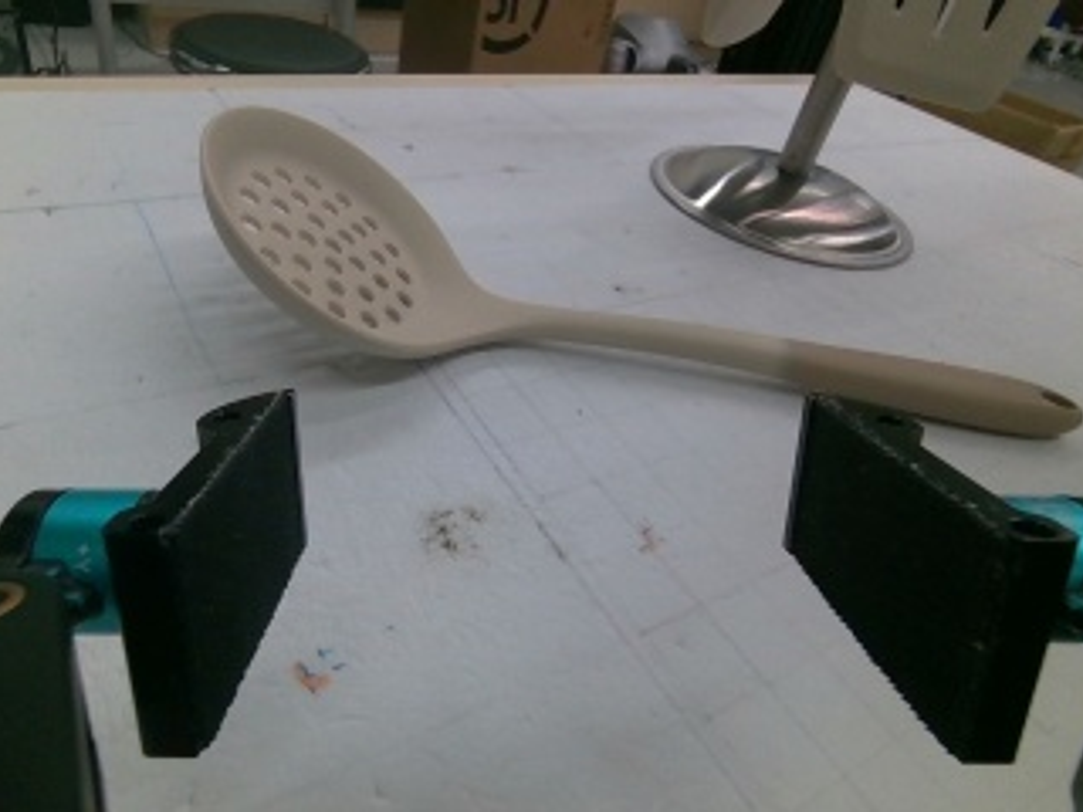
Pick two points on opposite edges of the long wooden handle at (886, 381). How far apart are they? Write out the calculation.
True size ≈ 20.8 cm
Edges: (527, 310), (1082, 420)
Size in the image = √((1082 − 527)² + (420 − 310)²) = 566 px
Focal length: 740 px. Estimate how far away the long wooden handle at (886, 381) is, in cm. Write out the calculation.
Distance from the camera = focal length × true size / size in the image = 740 × 20.8 / 566 = 27.2 cm
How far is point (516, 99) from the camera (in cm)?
48.4
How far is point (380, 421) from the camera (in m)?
0.23
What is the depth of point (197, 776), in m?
0.14
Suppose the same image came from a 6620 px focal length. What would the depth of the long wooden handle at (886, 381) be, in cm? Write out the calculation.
Distance from the camera = focal length × true size / size in the image = 6620 × 20.8 / 566 = 243.3 cm
